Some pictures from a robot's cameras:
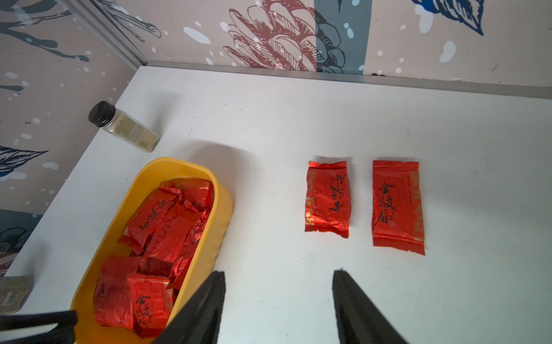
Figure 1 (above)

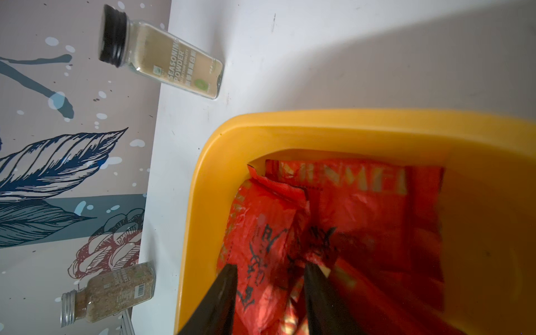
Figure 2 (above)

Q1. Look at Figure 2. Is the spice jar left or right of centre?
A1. Left.

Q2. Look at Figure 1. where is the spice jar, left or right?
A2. Left.

